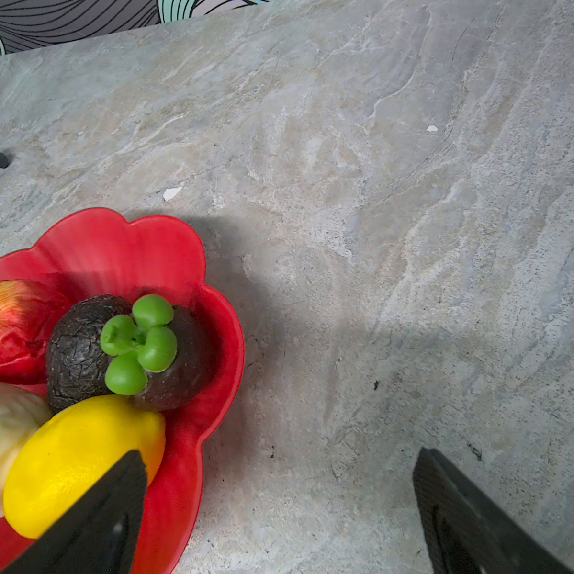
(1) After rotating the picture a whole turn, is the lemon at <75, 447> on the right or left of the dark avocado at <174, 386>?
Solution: Left.
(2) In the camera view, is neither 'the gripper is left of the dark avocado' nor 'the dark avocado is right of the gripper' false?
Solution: No.
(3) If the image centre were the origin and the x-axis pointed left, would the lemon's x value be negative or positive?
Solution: Positive.
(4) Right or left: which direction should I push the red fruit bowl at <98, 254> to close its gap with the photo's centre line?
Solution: Right.
